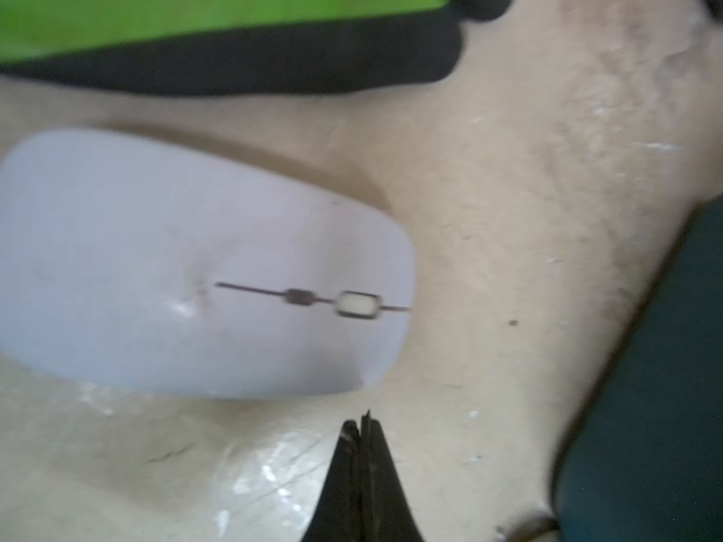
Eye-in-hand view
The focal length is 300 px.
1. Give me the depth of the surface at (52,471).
approx. 8.6 centimeters
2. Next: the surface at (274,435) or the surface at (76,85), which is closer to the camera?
the surface at (76,85)
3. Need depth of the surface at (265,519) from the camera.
approx. 10.9 centimeters
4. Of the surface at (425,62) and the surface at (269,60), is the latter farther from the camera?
no
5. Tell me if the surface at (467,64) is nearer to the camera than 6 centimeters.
no
